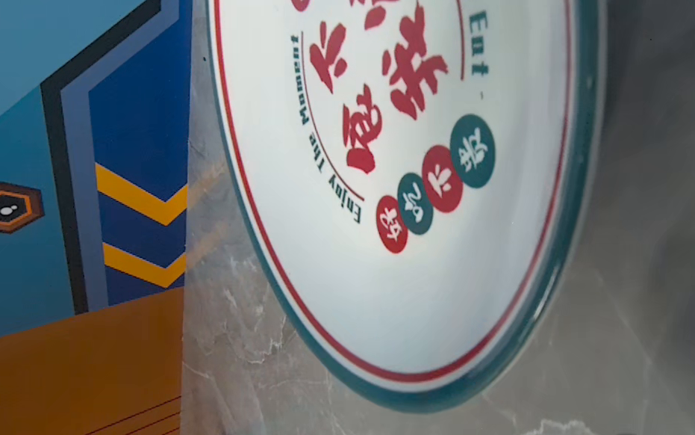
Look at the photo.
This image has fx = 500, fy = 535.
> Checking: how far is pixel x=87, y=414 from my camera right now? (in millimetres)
About 650 millimetres.
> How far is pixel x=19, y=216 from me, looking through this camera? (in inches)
17.4 inches or so.
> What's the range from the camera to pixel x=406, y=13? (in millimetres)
Maybe 144 millimetres.
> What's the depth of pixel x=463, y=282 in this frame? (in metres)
0.140 metres.
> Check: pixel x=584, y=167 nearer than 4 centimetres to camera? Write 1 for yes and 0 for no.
0
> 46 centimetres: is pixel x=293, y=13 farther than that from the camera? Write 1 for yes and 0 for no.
0
